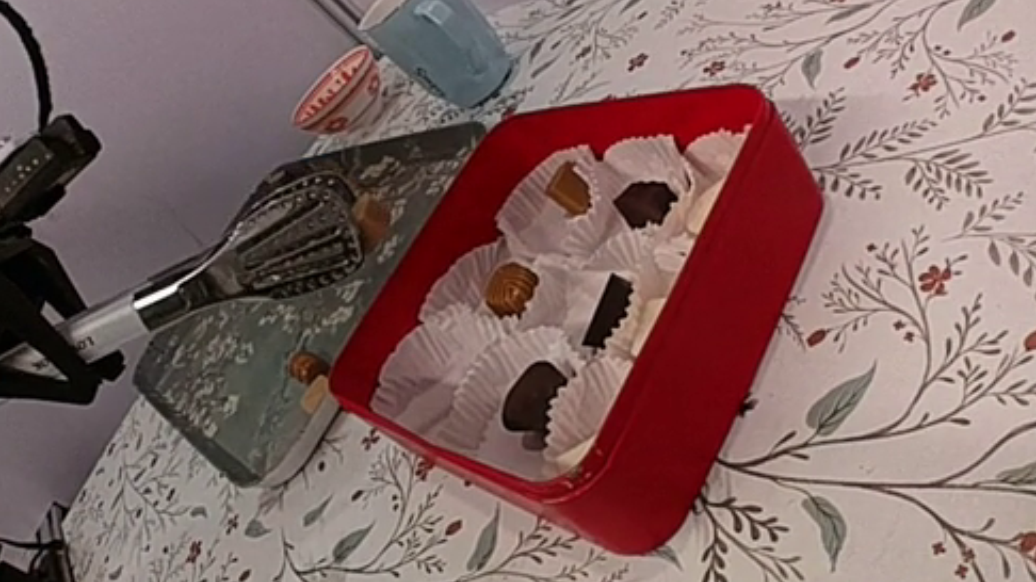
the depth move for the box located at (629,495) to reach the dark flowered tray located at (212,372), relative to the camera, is farther
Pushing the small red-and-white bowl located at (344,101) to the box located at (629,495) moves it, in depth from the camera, closer
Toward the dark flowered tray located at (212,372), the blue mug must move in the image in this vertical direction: down.
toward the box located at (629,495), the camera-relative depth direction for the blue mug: closer
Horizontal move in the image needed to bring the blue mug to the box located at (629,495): right.
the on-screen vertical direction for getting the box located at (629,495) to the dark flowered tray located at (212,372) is up
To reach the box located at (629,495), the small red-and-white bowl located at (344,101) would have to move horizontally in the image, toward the right.
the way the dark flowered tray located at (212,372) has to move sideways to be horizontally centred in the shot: right.
